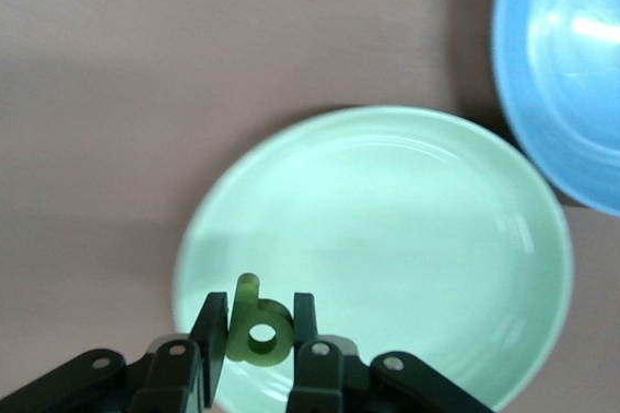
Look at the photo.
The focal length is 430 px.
**Report fingertip-to-blue plate at x=562, y=9 range.**
About 203 mm.

**How much left-right adjustment before the fingers are lined up with the green plate at x=424, y=234?**
85 mm right.

**How far forward is the green plate at x=424, y=234, measured from the fingertips along where the gripper points?**
About 65 mm.

**End effector frame, image vertical: up or down toward the green plate at x=424, y=234?**
Up.

